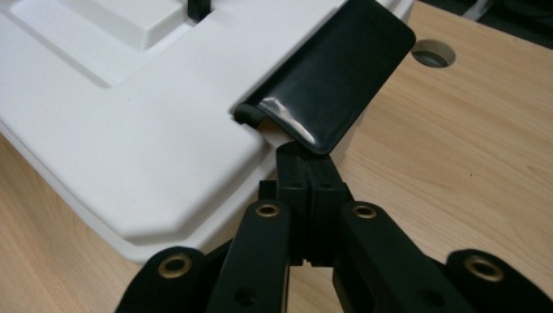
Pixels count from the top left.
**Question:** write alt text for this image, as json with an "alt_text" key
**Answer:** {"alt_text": "close-up of a black gripper by a glossy black flap on the edge of a white plastic object, on a light wood surface"}

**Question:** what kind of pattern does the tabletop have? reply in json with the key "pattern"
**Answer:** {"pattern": "light wood grain"}

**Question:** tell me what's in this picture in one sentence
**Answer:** a black gripper is reaching toward a flat, shiny black piece at the edge of a white plastic object on a wood-look table.

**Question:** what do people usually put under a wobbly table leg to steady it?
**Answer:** a folded piece of paper or card

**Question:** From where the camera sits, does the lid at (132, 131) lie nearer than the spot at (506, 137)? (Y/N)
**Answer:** Y.

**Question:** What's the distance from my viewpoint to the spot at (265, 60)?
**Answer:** 115 mm.

